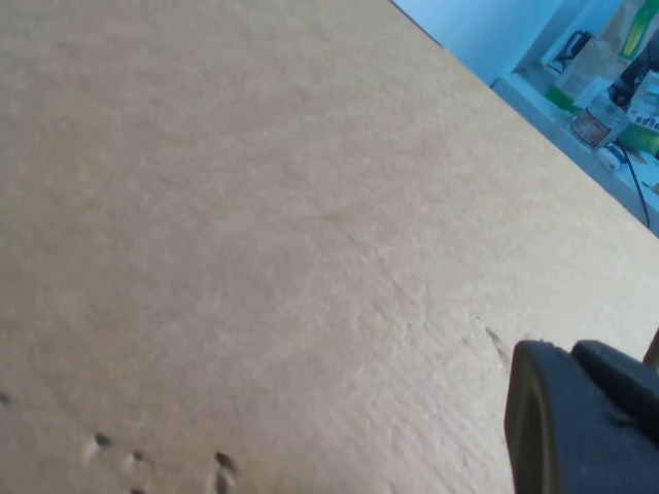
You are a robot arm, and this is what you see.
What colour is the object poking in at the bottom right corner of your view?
Dark grey or black
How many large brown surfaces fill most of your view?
There is one large brown surface.
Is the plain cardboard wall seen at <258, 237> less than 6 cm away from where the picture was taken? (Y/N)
N.
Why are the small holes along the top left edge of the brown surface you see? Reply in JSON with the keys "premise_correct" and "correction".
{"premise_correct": false, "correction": "The small holes are near the bottom left of the view, not along the top left edge."}
